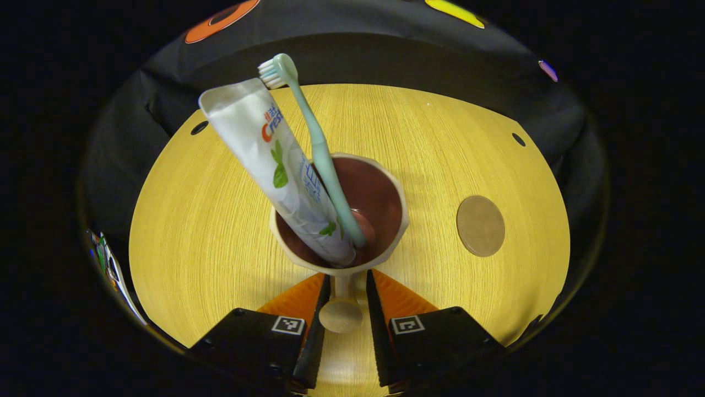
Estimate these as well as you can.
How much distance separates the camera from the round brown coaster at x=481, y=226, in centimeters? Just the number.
18.2
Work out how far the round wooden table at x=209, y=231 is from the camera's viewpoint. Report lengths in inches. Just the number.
6.7
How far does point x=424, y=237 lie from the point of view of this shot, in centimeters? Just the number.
17.9
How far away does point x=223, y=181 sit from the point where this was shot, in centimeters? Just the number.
20.1
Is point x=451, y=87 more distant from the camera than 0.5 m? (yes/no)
No.
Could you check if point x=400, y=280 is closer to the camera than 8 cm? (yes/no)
No.
